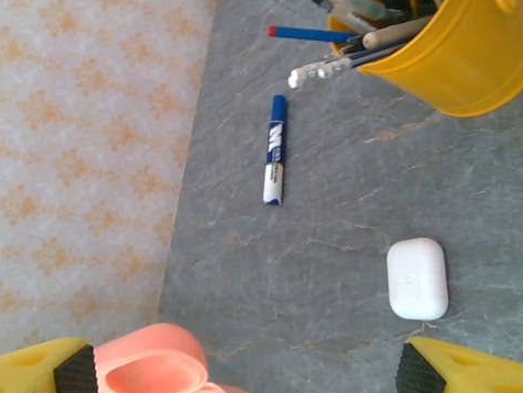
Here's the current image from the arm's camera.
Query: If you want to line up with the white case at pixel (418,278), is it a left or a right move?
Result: Right, as far as I can tell.
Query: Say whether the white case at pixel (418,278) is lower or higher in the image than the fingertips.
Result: In the image, the white case at pixel (418,278) appears higher than the fingertips.
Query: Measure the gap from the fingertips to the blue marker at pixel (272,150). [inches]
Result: roughly 15.7 in
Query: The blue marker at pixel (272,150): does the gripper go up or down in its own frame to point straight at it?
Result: Move down.
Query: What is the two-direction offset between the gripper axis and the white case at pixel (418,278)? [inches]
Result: It's 4.9 in right and 4.6 in down.
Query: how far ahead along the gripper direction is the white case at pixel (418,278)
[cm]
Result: 18.4 cm forward.
